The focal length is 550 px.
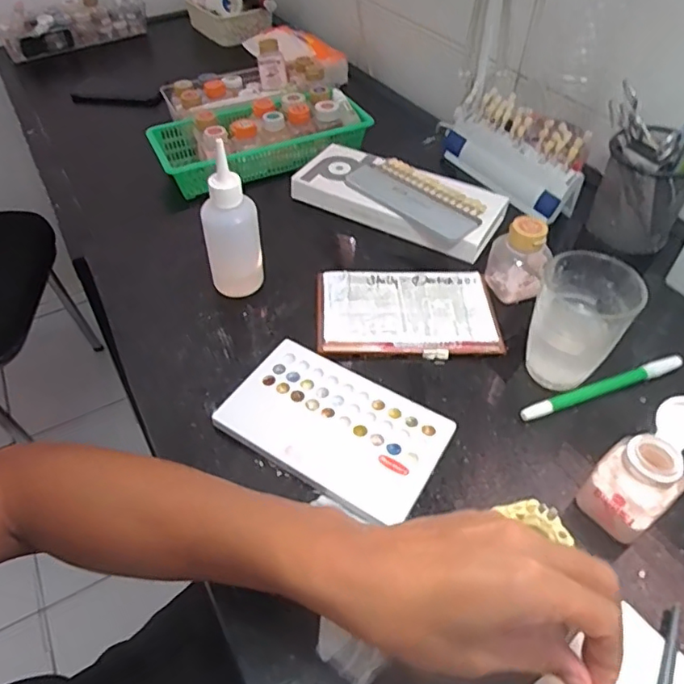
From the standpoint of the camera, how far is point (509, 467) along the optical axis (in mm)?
402

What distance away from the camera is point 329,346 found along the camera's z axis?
0.460 metres

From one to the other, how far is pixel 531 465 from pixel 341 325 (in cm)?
17.8

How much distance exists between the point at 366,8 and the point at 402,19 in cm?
7.8

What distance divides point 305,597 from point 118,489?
12.6 centimetres

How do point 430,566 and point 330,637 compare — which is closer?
point 430,566

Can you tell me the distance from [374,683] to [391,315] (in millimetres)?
268

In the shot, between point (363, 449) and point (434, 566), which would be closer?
point (434, 566)

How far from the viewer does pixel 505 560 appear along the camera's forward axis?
0.262 meters

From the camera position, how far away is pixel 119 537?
1.026ft

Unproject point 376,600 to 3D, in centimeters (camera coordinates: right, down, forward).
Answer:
(1.6, 12.0, 26.7)

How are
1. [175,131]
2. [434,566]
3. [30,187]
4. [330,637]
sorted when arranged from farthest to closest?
[30,187] → [175,131] → [330,637] → [434,566]

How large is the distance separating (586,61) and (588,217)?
0.515ft

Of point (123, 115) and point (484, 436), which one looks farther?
point (123, 115)

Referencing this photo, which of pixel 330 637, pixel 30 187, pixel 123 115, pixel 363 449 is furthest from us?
pixel 30 187

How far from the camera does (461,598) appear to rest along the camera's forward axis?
0.259m

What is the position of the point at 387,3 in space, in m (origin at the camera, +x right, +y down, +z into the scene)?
(0.081, -0.605, 0.960)

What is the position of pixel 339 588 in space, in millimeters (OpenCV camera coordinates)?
(-2, 118, 273)

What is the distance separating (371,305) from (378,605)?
269 millimetres

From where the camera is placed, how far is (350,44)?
39.30 inches

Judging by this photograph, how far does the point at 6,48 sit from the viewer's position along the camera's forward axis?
1072 millimetres

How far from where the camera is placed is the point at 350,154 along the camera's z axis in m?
0.631

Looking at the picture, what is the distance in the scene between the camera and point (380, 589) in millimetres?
268
